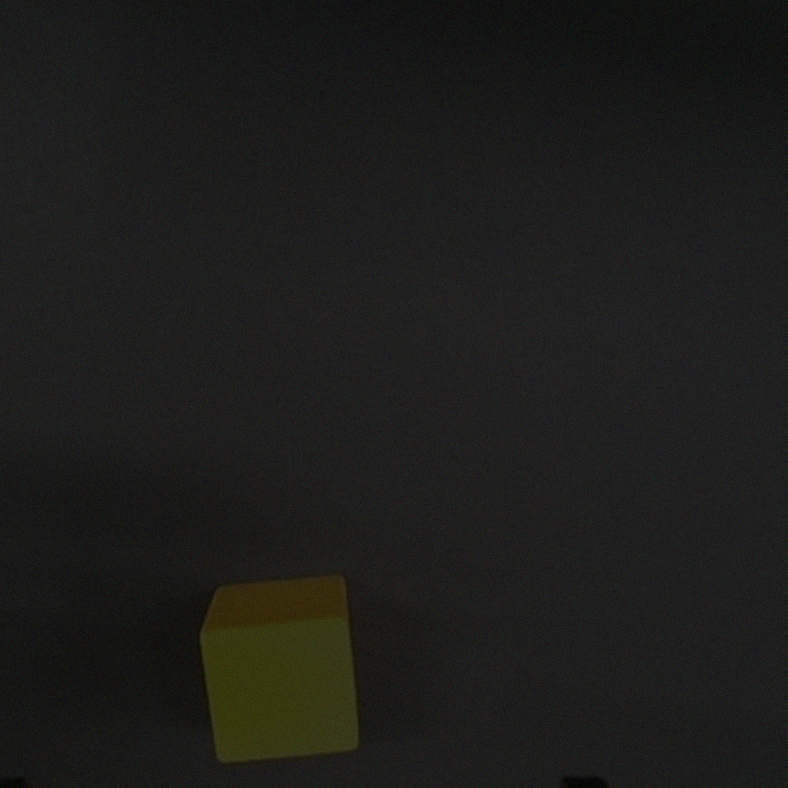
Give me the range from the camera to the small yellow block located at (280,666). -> 30.5 centimeters
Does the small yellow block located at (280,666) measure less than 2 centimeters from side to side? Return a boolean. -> false
